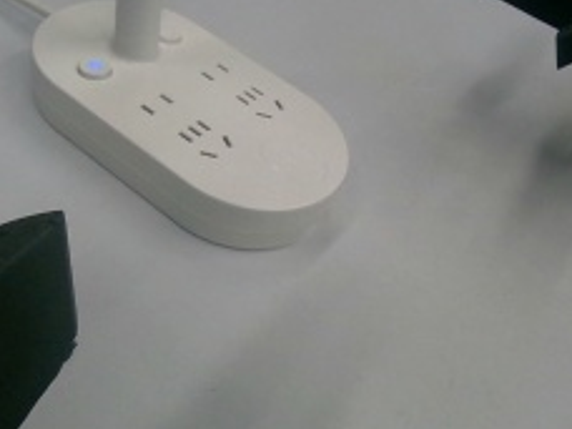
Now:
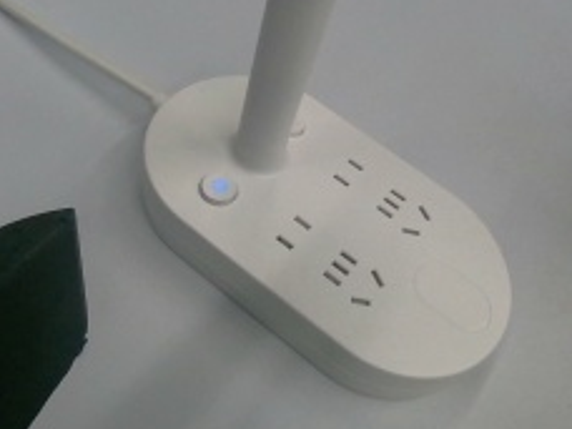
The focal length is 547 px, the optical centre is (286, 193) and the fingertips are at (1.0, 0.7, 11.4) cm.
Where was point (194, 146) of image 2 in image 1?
[77, 40]
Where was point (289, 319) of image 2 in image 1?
[145, 169]
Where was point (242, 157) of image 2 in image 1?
[118, 50]
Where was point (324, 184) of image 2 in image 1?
[191, 76]
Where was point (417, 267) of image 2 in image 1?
[265, 138]
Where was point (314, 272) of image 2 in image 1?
[171, 131]
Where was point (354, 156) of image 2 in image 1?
[222, 62]
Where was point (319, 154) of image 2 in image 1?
[191, 57]
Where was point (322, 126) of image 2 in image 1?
[197, 40]
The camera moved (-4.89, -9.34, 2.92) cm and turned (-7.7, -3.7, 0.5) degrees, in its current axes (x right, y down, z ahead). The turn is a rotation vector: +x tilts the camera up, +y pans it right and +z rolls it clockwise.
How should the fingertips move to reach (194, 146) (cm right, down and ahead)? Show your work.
Same point in image 1: (77, 40)
Lens distortion: small
Without the rotation = (77, 40) rotated by (7.7, 3.7, -0.5) degrees = (106, -37)
Parallax in y = -37 - 146 = -183 px
Pixels from centre = -37 - 193 = -230 px
Depth = (focal length × move down - pixels from centre × move ahead) / parallax = (547 × (-9.34) - (-230) × 2.92) / (-183) = (-5108.98 - (-671.6)) / (-183) = -4437.38 / (-183) = 24.2 cm
Right of the camera = (x - centre x) × depth / focal length = (194 - 286) × 24.2 / 547 = -4.1 cm
Down from the camera = (y - centre y) × depth / focal length = (146 - 193) × 24.2 / 547 = -2.1 cm
Offset = (right, down, depth) - fingertips = (-4.1, -2.1, 24.2) - (1.0, 0.7, 11.4) = (-5.1, -2.8, 12.8) cm
Between the fingers? no
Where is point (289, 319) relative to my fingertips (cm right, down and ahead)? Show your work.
Same point in image 1: (145, 169)
Lens distortion: small
Without the rotation = (145, 169) rotated by (7.7, 3.7, -0.5) degrees = (180, 96)
Parallax in y = 96 - 319 = -223 px
Pixels from centre = 96 - 193 = -97 px
Depth = (focal length × move down - pixels from centre × move ahead) / parallax = (547 × (-9.34) - (-97) × 2.92) / (-223) = (-5108.98 - (-283.24)) / (-223) = -4825.74 / (-223) = 21.6 cm
Right of the camera = (x - centre x) × depth / focal length = (289 - 286) × 21.6 / 547 = 0.1 cm
Down from the camera = (y - centre y) × depth / focal length = (319 - 193) × 21.6 / 547 = 5.0 cm
Offset = (right, down, depth) - fingertips = (0.1, 5.0, 21.6) - (1.0, 0.7, 11.4) = (-0.9, 4.3, 10.2) cm
Between the fingers? no
